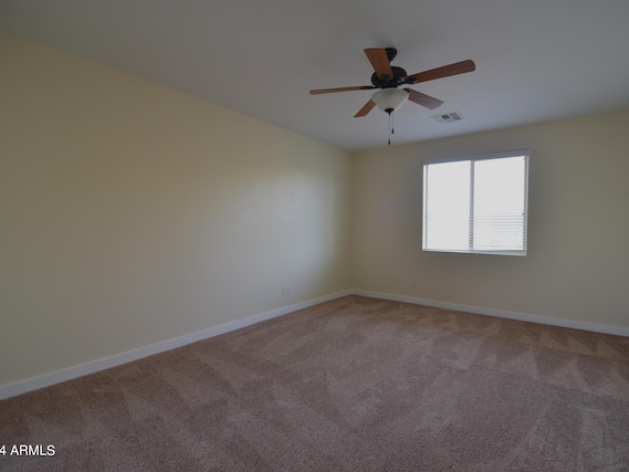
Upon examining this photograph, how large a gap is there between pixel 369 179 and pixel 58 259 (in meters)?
4.45

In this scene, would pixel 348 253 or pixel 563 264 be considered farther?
pixel 348 253

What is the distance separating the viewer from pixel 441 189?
4.72m

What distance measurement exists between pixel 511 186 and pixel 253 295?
3.85 metres

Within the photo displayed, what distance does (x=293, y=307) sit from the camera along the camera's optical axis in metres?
4.54

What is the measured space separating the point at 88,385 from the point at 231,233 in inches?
75.6

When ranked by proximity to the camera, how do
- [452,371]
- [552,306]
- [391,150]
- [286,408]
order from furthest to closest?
[391,150] → [552,306] → [452,371] → [286,408]

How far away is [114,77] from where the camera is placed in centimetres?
280

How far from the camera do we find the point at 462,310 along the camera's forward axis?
4.47 meters

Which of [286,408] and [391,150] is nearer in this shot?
[286,408]

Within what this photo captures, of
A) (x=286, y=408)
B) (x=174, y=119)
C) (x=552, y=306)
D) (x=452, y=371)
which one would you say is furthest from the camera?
(x=552, y=306)

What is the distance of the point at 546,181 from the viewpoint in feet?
12.5

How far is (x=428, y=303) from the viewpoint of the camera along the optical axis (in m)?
4.80

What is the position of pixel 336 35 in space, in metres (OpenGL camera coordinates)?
(0.17, 1.46, -2.19)

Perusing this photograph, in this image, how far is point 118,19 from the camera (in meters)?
2.12

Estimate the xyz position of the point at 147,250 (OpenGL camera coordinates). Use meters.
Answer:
(-1.63, -0.14, -3.04)

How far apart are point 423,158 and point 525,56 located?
98.1 inches

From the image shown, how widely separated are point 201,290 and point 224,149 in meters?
1.67

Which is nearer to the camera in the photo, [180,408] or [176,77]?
[180,408]

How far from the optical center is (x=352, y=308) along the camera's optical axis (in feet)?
15.3

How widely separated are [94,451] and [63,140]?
228 centimetres

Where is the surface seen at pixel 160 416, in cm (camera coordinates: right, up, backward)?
(-103, -121, -208)

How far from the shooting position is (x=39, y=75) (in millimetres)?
2438
